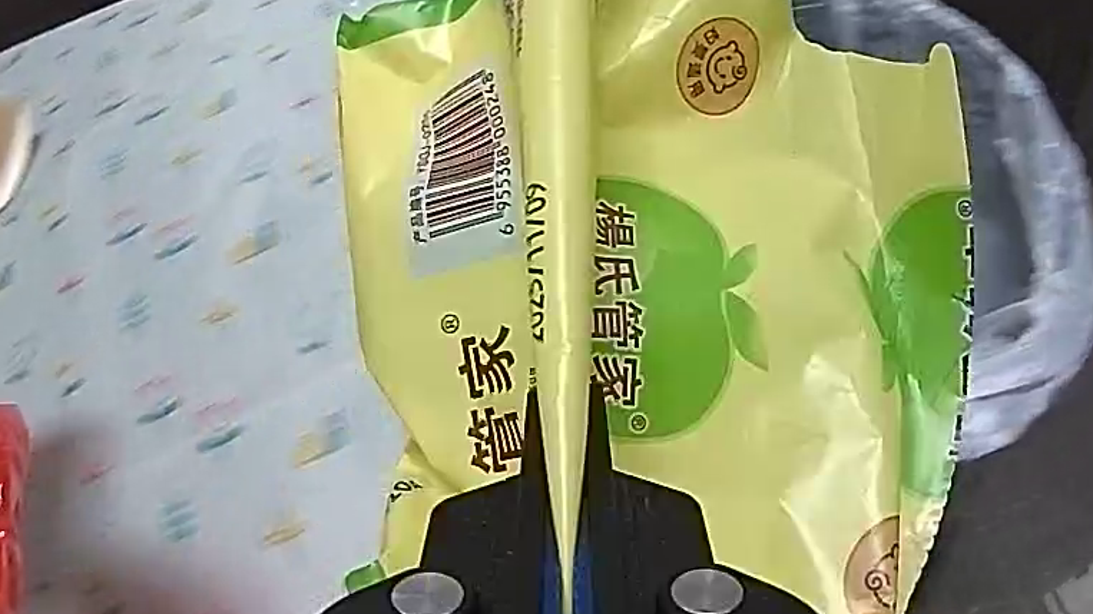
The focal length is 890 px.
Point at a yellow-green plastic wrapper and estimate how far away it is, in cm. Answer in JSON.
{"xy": [705, 241], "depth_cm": 14.2}
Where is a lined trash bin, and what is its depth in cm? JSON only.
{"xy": [1034, 213], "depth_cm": 31.6}
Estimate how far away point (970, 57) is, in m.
0.36
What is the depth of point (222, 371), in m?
0.30
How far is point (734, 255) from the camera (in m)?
0.14
